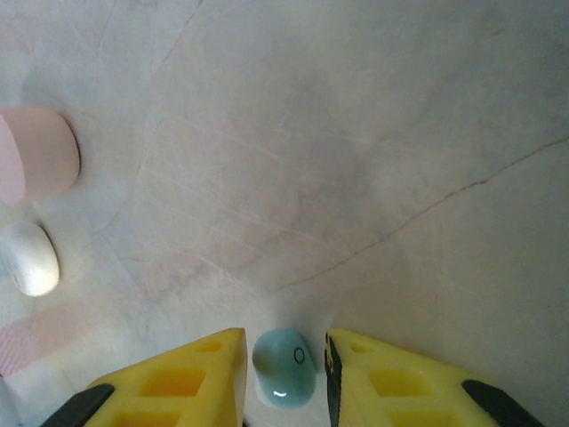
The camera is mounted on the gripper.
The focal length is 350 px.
(1) What is the direct line distance between the loose light blue earbud @ x=284, y=366 and the white earbud @ x=31, y=258?
Options: 41cm | 19cm | 199cm | 91cm
Solution: 19cm
(2) Work out how far the loose light blue earbud @ x=284, y=366 is from the camera's viewpoint.
Options: 6cm | 9cm | 14cm | 22cm
Solution: 9cm
(3) Check which of the white earbud @ x=31, y=258 and the point at x=565, y=122 is farther from the camera.
Options: the point at x=565, y=122 | the white earbud @ x=31, y=258
Solution: the white earbud @ x=31, y=258
